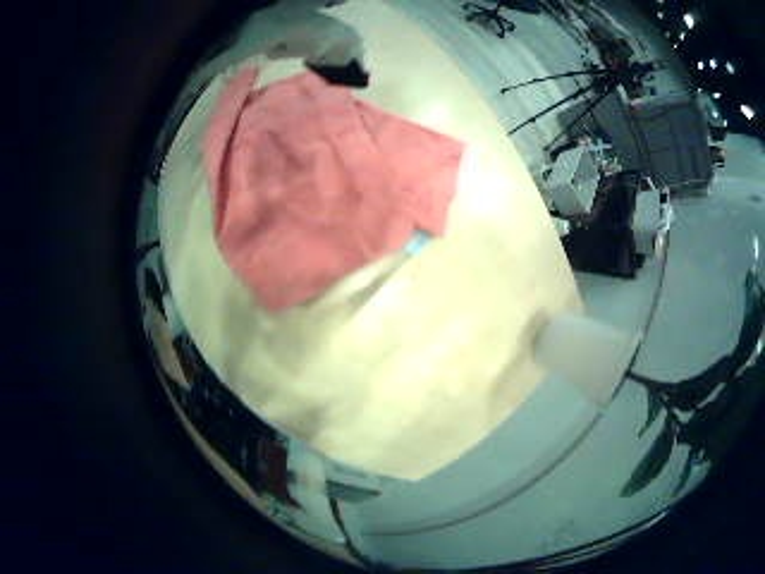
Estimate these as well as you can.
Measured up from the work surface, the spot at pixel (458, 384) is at 0 inches.
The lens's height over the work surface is 10 inches.
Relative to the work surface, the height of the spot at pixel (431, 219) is 1 inch.
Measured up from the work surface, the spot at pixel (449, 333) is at 0 inches.
